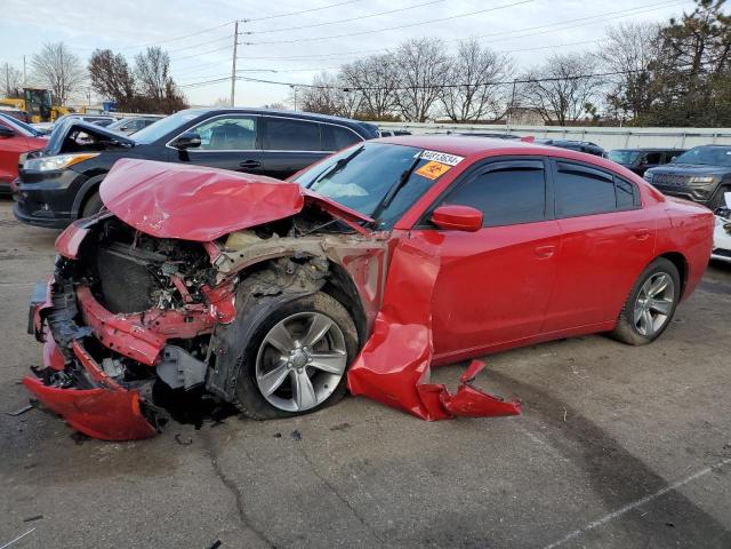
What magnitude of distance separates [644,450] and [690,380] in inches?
53.8

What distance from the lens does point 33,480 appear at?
2590 mm

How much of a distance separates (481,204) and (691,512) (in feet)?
6.68

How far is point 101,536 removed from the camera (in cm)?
226

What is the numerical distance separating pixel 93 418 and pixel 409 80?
68.6m

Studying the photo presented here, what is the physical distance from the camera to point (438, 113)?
221ft

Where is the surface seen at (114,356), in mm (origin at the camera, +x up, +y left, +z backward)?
(-444, 1362, -3055)

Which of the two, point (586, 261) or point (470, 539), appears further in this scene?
point (586, 261)

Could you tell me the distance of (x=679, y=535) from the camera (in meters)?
2.54

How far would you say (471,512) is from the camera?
258 centimetres

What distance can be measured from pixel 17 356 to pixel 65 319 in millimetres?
1129

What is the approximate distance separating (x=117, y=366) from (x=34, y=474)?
60cm

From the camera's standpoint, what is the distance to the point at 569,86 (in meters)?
59.6

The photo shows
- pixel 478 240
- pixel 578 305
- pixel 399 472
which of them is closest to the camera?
pixel 399 472

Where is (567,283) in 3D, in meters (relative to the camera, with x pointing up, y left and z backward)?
(-0.06, -1.44, -4.02)

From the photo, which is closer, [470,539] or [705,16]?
[470,539]

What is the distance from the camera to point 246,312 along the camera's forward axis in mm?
2975

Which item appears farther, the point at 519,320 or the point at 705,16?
the point at 705,16

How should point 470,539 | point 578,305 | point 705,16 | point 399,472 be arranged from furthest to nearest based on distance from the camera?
point 705,16 > point 578,305 > point 399,472 > point 470,539

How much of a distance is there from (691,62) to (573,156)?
41.7m

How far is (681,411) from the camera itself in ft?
12.4

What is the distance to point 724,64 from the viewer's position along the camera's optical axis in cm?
3644

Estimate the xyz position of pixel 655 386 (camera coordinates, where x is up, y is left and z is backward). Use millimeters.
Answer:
(-820, -2131, -4137)
